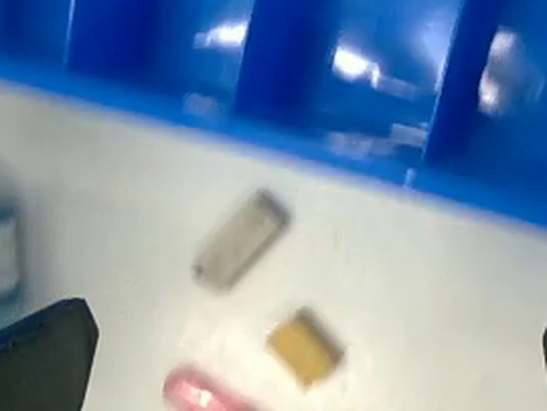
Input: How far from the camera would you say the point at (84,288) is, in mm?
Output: 447
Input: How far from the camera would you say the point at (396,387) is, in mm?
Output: 388
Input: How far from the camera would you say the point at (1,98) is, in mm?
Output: 447
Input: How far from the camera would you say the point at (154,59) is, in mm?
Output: 402
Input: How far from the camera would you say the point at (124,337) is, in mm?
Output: 442
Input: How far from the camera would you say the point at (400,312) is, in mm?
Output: 381
